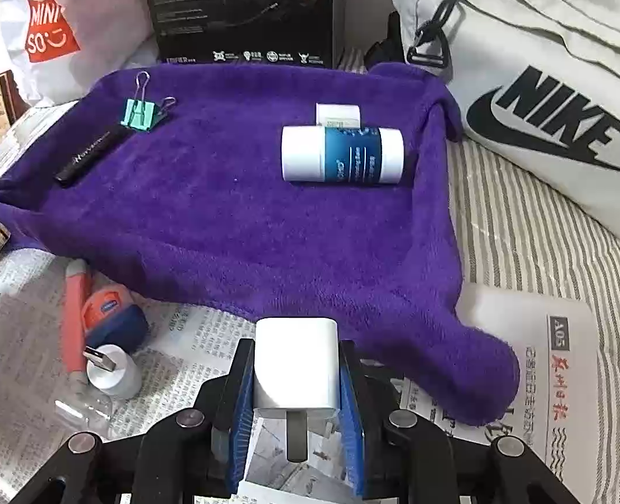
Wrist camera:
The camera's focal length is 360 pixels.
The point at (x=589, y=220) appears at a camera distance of 0.22 m.
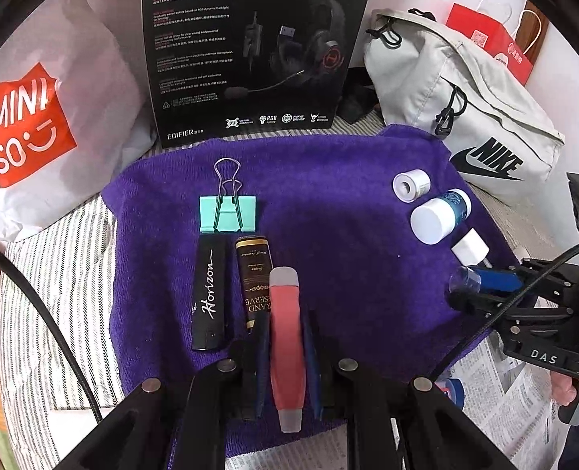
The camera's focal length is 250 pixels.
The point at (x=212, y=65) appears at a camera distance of 0.18 m.
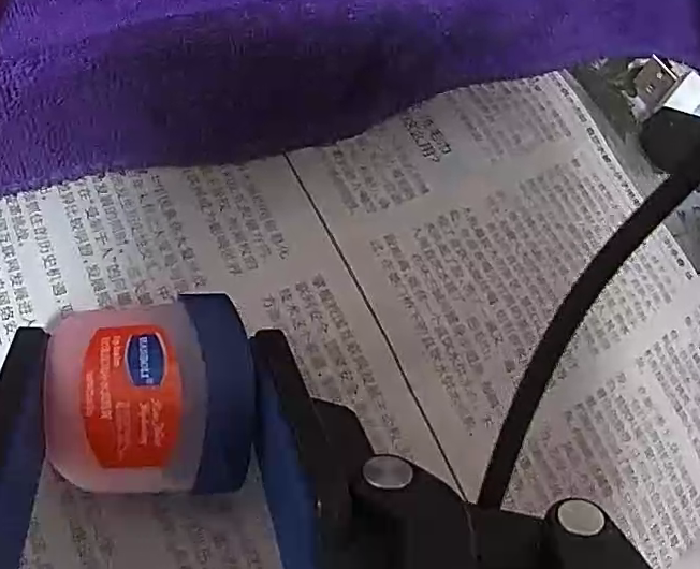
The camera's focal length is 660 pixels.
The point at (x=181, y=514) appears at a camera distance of 0.11 m.
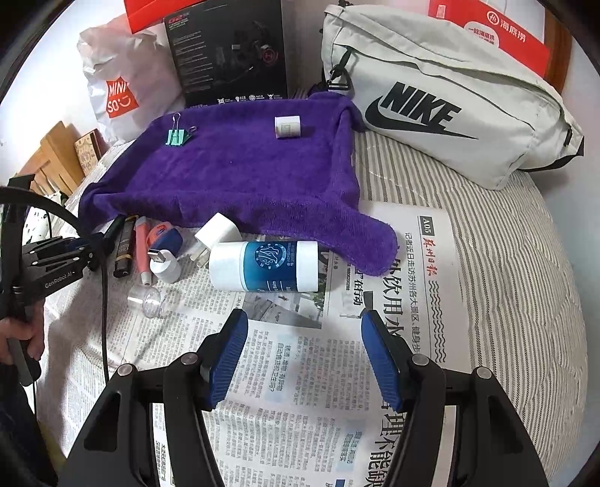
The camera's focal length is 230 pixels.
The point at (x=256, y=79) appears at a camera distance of 0.31 m.
